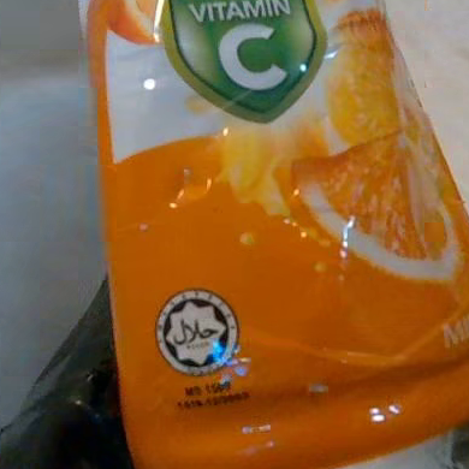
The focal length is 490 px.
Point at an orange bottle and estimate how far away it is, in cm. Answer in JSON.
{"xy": [283, 211], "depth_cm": 5.9}
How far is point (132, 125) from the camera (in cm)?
6.1
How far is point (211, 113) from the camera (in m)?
0.061
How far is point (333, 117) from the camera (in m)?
0.064
